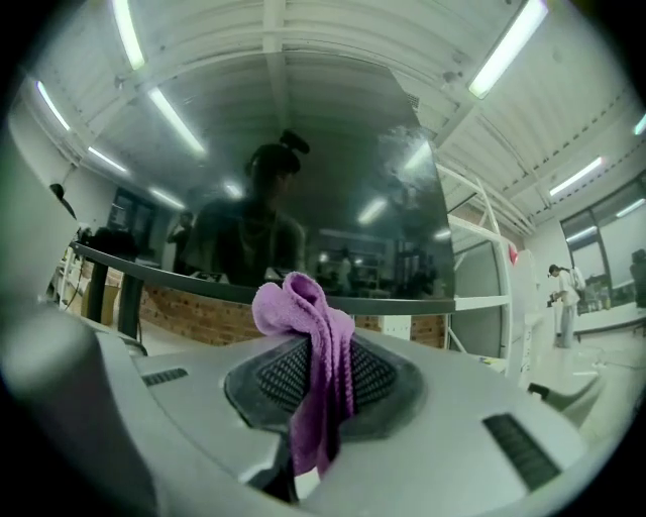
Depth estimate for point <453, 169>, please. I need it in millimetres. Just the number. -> 1369
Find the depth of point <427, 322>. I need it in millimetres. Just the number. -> 1141
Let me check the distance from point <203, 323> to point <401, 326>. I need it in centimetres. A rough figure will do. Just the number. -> 124
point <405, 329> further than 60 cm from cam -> no
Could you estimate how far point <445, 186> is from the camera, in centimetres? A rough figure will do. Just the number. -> 94
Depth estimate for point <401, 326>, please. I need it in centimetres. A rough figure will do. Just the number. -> 44
